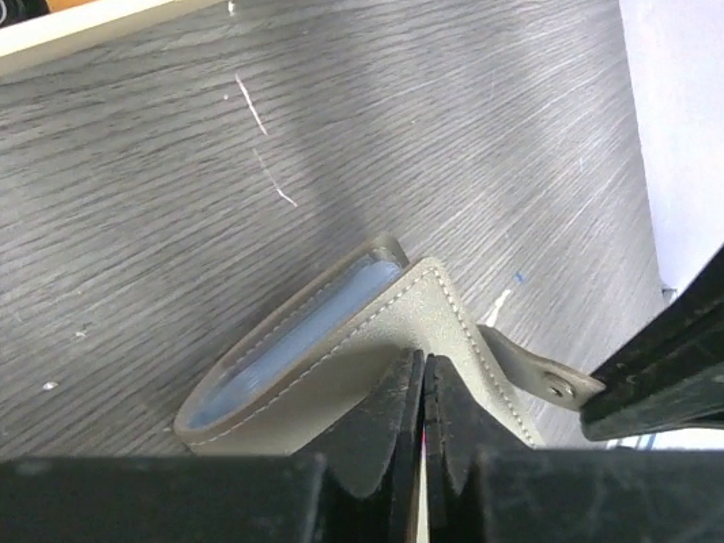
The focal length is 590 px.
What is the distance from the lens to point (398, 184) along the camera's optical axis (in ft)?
0.692

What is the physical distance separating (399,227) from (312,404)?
8.9 centimetres

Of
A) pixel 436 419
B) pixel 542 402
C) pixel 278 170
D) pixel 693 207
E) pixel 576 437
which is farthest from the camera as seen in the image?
pixel 693 207

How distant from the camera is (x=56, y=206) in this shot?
12.6cm

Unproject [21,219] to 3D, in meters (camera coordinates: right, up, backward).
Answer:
(-0.065, 0.010, -0.121)

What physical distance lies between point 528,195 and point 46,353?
0.756ft

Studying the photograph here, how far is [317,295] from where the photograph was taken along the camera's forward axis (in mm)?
154

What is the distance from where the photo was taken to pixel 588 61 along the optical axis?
1.197 feet

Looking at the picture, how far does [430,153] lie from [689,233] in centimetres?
37.3

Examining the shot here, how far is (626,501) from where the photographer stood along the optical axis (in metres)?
0.030

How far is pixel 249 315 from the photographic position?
0.527 ft

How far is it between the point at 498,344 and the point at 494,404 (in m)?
0.017

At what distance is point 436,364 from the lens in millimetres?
130

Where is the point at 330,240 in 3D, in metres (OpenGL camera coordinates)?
(-0.009, 0.010, -0.184)

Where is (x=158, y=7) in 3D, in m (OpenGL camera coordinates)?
(-0.032, 0.042, -0.099)

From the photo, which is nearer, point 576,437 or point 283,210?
point 283,210

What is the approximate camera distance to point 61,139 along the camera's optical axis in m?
0.128

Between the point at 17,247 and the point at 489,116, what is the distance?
0.200 meters

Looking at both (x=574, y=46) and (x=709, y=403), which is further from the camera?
(x=574, y=46)

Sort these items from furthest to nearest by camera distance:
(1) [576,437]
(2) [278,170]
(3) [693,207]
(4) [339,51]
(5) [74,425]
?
1. (3) [693,207]
2. (1) [576,437]
3. (4) [339,51]
4. (2) [278,170]
5. (5) [74,425]

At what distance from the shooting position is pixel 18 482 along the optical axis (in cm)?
3.5

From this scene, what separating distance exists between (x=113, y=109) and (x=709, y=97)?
1.493 feet
